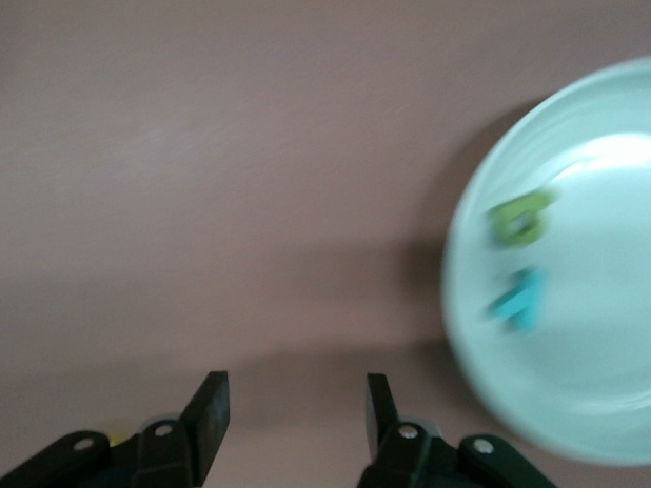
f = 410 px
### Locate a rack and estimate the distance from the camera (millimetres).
I don't see a rack.

